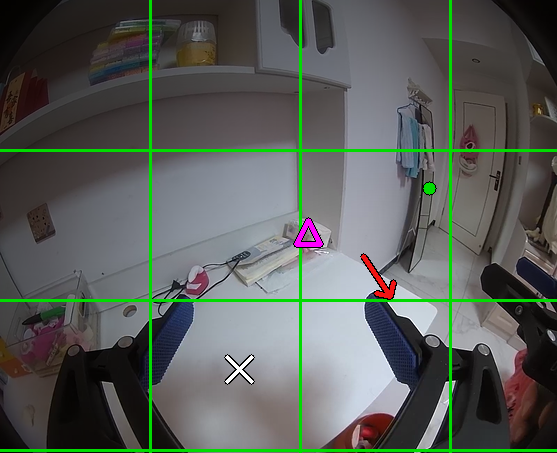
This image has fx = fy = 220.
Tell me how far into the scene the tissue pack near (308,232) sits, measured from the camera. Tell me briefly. About 0.682 m from the camera.
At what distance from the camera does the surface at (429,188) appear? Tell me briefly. About 1.519 m from the camera.
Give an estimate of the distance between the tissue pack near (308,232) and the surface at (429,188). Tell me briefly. Best guess: 1.534 m.
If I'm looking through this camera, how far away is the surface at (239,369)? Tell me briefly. 0.354 m from the camera.
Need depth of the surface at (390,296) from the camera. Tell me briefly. The depth is 0.511 m.
